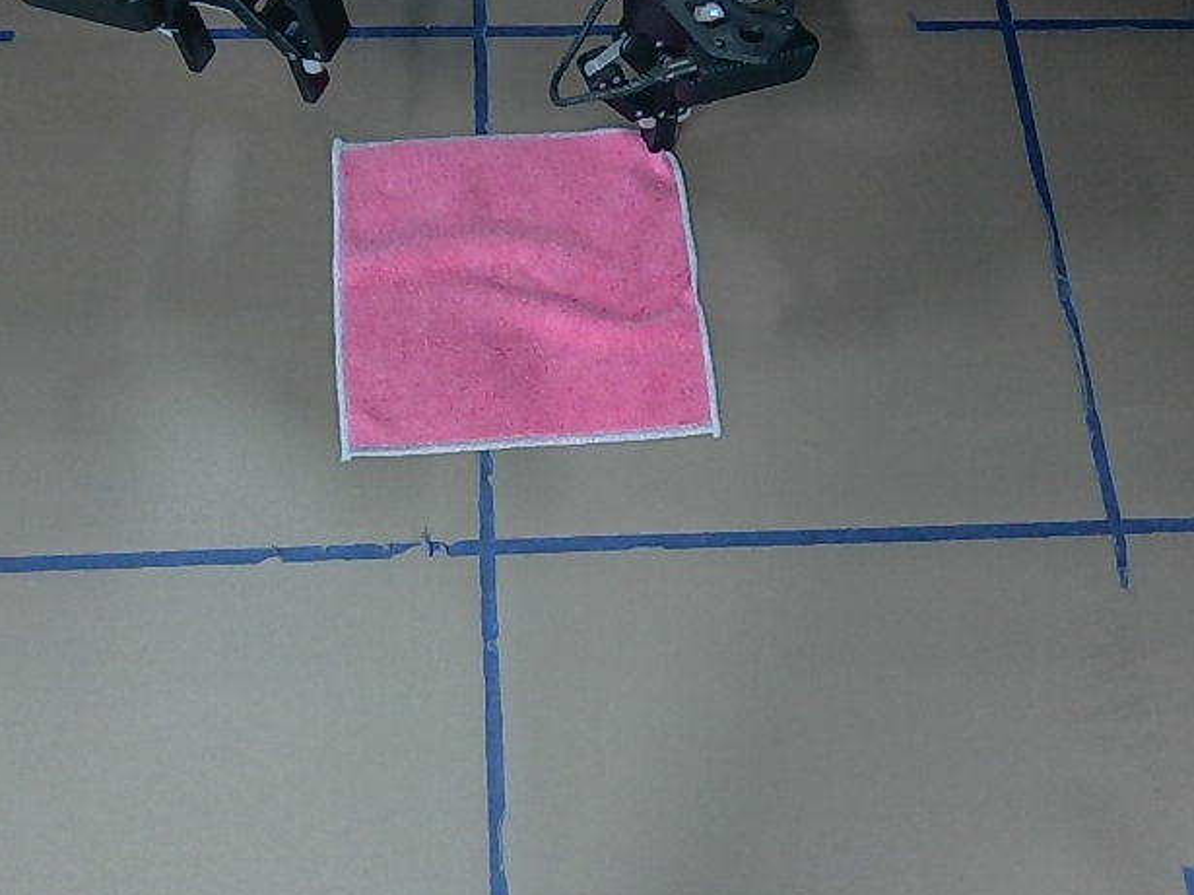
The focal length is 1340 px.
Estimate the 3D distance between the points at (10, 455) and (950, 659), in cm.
59.7
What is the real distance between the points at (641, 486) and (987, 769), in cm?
26.6
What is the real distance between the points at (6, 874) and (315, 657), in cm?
20.3
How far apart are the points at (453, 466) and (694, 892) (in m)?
0.293
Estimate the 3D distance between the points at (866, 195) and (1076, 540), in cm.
28.1
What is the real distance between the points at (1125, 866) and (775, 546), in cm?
26.8
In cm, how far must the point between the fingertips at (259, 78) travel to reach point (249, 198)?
13.1
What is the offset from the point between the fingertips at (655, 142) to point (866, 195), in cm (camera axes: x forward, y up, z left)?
0.6, -3.6, -15.2
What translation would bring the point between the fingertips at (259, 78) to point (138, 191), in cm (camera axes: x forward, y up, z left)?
11.1, -5.2, 11.0
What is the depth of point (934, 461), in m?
0.874
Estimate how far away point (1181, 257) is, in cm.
94.3
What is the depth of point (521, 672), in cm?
80.1
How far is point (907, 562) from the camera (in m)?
0.844
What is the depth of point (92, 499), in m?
0.840
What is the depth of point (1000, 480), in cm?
87.1
